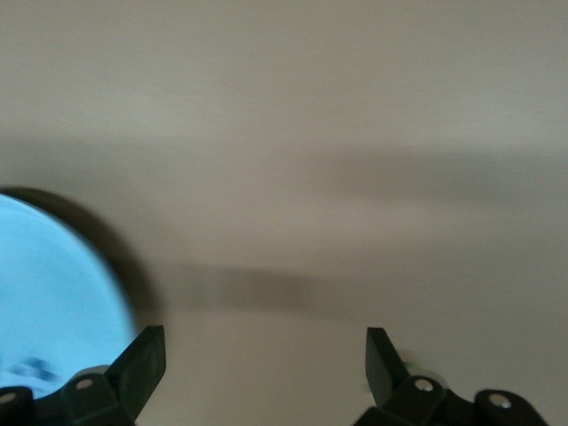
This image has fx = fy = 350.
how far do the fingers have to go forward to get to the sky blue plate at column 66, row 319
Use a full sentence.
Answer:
Projected onto the approach axis, the distance from the fingertips to the sky blue plate at column 66, row 319 comes to 74 mm.
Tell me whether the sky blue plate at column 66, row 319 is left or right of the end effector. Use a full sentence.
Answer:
Measured against the claw, the sky blue plate at column 66, row 319 lies left.
